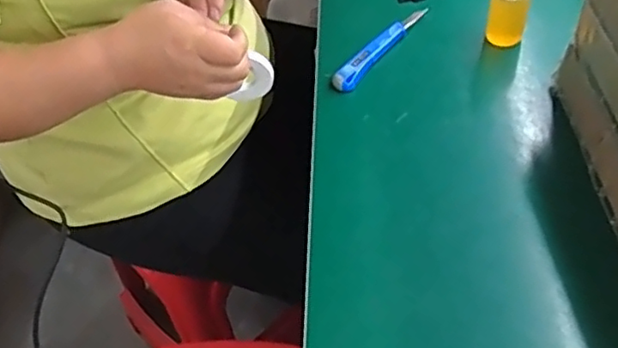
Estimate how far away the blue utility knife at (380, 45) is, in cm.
65.6
